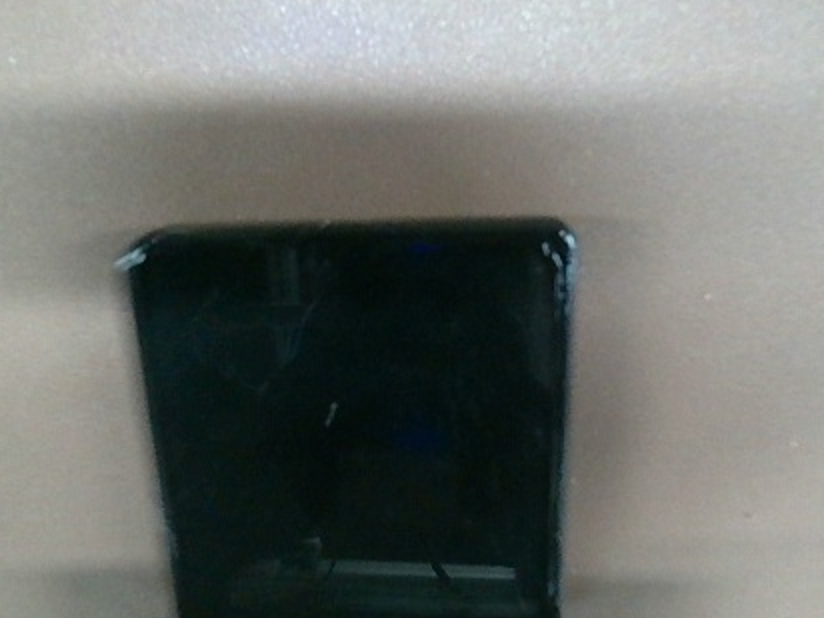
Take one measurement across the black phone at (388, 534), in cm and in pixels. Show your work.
True size ≈ 6.4 cm
Opposite edges: (171, 538), (561, 531)
Size in pixels = √((561 - 171)² + (538 - 531)²) = 390 px
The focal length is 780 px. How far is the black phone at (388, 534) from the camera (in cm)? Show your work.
Distance = focal length · true size / size in pixels = 780 · 6.4 / 390 = 12.8 cm
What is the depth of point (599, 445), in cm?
14.4
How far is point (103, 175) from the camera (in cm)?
12.9
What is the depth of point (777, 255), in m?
0.132
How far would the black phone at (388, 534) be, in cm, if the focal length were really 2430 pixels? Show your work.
Distance = focal length · true size / size in pixels = 2430 · 6.4 / 390 = 39.9 cm
